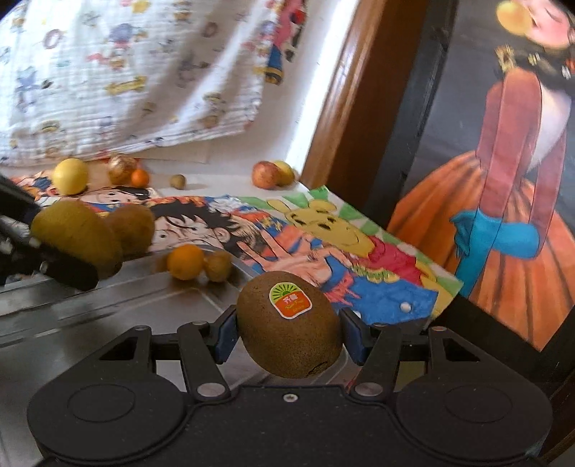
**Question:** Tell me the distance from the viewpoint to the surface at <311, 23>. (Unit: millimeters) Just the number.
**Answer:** 474

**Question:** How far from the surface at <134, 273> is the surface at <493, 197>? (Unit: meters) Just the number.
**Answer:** 0.707

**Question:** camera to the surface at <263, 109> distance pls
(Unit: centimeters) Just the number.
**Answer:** 54.3

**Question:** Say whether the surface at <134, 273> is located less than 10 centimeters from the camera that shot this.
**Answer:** no

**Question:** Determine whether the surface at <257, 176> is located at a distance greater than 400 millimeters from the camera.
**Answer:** yes

